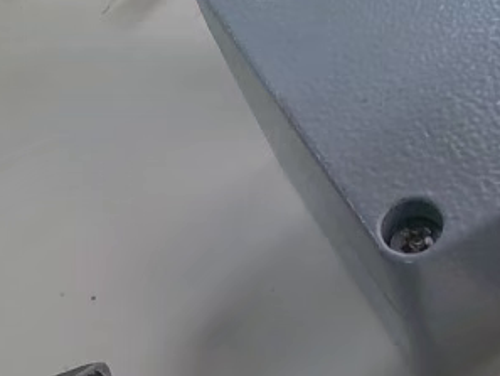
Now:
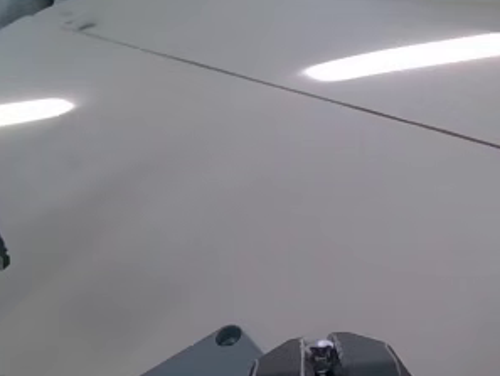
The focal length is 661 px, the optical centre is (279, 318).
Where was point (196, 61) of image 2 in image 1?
out of view
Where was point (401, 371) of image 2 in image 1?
on the gripper
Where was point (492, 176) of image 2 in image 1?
out of view
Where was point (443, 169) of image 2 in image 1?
out of view
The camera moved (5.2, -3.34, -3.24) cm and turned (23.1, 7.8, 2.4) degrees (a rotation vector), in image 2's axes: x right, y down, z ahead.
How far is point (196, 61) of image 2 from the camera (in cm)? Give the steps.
Match in image 1: out of view, so can't triangulate
Estimated depth ≈ 46.0 cm
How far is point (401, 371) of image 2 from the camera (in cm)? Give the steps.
Match in image 1: it moves with the camera, so can't triangulate
Estimated depth ≈ 7.9 cm
